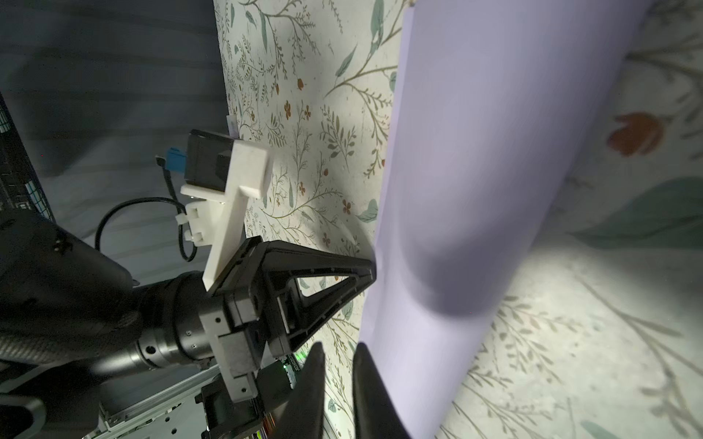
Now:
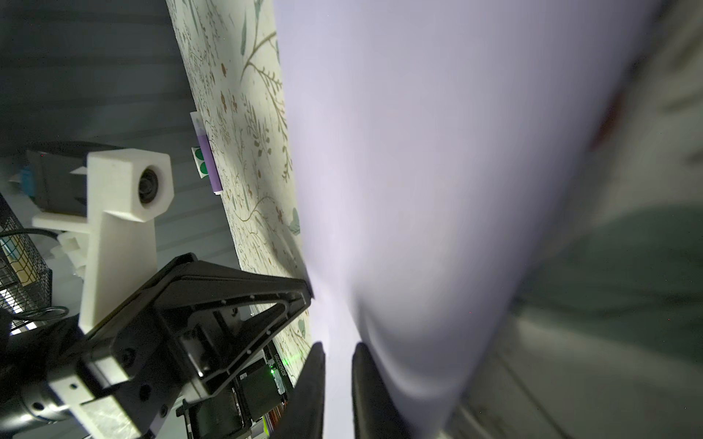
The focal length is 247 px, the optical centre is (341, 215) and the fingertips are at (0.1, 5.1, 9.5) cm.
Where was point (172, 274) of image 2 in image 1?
[259, 248]
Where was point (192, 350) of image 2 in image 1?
[283, 310]
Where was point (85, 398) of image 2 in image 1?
[224, 331]
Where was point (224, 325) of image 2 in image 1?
[299, 296]
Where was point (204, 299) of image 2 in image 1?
[297, 266]
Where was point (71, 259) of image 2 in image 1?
[191, 226]
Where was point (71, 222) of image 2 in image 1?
[211, 193]
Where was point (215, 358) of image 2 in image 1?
[296, 320]
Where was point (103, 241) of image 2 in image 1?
[231, 211]
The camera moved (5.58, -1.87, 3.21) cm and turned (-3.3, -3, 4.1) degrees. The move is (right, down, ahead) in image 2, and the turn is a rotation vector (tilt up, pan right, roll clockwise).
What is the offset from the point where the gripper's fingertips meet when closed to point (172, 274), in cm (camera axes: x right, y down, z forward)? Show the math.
Same point in image 1: (259, 248)
Lens distortion: small
With the camera's turn undone = (259, 248) rotated by (3.3, 3, -4.1) degrees = (276, 238)
Parallax in x = 276 - 172 = 104 px
Pixels from centre = 276 - 341 = -65 px
Depth = (focal length * move right - pixels from centre * move ahead) / parallax = (247 * 5.58 - (-65) * 3.21) / 104 = (1378.26 - (-208.65)) / 104 = 1586.91 / 104 = 15.3 cm
Right of the camera: about -10.5 cm
Down from the camera: about 3.4 cm
Offset = (right, down, depth) - fingertips = (-10.5, 3.4, 15.3) - (0.1, 5.1, 9.5) = (-10.6, -1.7, 5.8) cm
Would the fingertips close on that exact spot? no
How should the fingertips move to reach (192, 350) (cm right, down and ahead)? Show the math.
Same point in image 1: (283, 310)
Lens distortion: small
With the camera's turn undone = (283, 310) rotated by (3.3, 3, -4.1) degrees = (304, 296)
Parallax in x = 304 - 192 = 112 px
Pixels from centre = 304 - 341 = -37 px
Depth = (focal length * move right - pixels from centre * move ahead) / parallax = (247 * 5.58 - (-37) * 3.21) / 112 = (1378.26 - (-118.77)) / 112 = 1497.03 / 112 = 13.4 cm
Right of the camera: about -8.1 cm
Down from the camera: about 6.9 cm
Offset = (right, down, depth) - fingertips = (-8.1, 6.9, 13.4) - (0.1, 5.1, 9.5) = (-8.2, 1.8, 3.9) cm
Would the fingertips close on that exact spot? no
